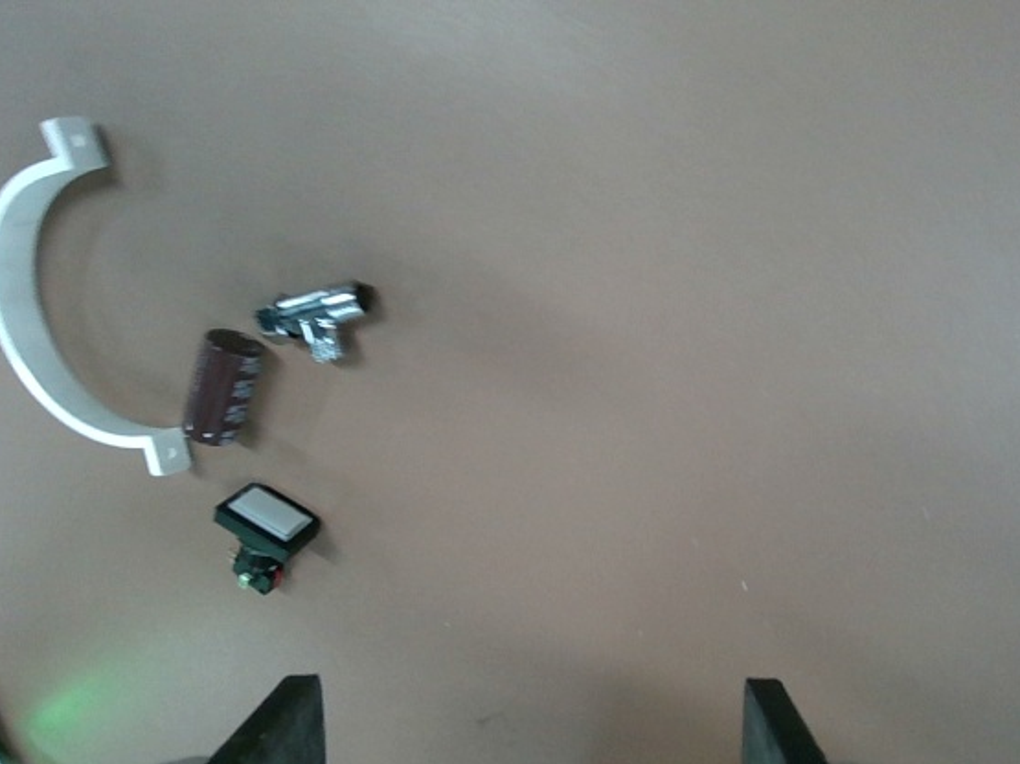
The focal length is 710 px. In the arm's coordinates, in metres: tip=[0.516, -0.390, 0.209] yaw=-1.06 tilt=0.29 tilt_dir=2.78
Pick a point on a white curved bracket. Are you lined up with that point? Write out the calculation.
White curved bracket: at (17, 212)
Going straight down, the gripper lands at: (650, 457)
Gap right in the image ≈ -0.356 m
Gap up in the image ≈ 0.130 m
Image right, in the arm's axes = (cos(yaw), sin(yaw)) = (cos(-1.06), sin(-1.06)) = (0.489, -0.872)
Image up, in the arm's axes = (-sin(yaw), cos(yaw)) = (0.872, 0.489)
Move = gap right · image right + gap up · image up = -0.356 · (0.489, -0.872) + 0.130 · (0.872, 0.489) = (-0.061, 0.374) m
Goal = tip + move = (0.516, -0.390) + (-0.061, 0.374) = (0.455, -0.016) m
Distance to move = √((-0.061)² + 0.374²) = 0.379 m
Lined up (within 0.02 m)? 0.379 ≥ 0.02, so no
